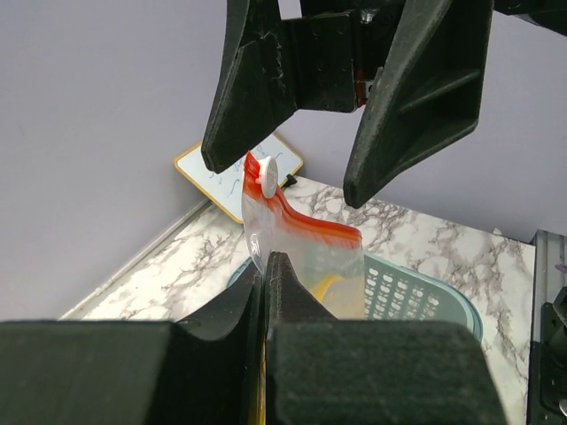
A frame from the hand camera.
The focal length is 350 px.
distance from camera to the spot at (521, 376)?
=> 52.6 centimetres
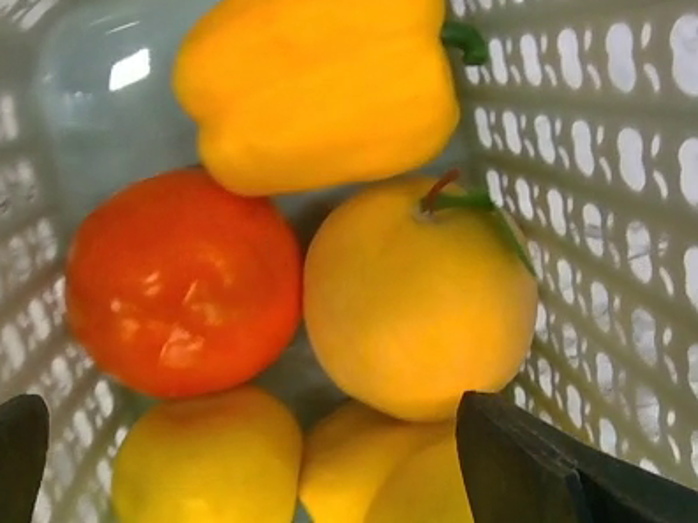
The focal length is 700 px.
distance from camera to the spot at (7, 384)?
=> 20.1 centimetres
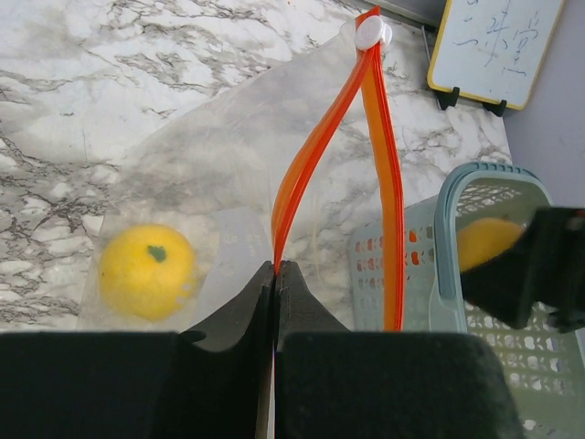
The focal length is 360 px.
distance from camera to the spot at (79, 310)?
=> 30.3 centimetres
